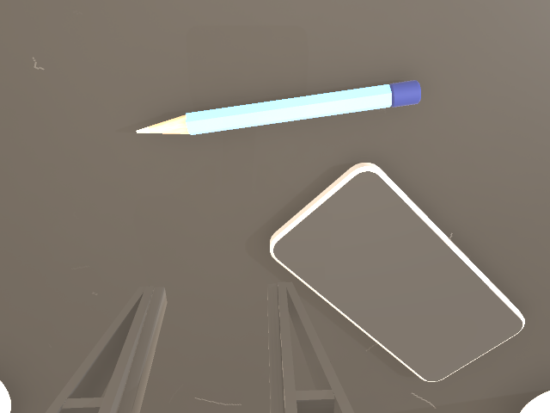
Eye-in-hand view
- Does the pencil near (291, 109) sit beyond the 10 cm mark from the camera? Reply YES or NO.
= YES.
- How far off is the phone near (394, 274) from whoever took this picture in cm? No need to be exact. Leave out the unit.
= 27
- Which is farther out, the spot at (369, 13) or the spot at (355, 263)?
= spot at (355, 263)
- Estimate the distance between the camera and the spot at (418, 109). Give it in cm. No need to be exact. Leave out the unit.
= 23
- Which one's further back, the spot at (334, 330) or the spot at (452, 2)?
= spot at (334, 330)
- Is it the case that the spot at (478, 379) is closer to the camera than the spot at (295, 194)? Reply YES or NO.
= NO.
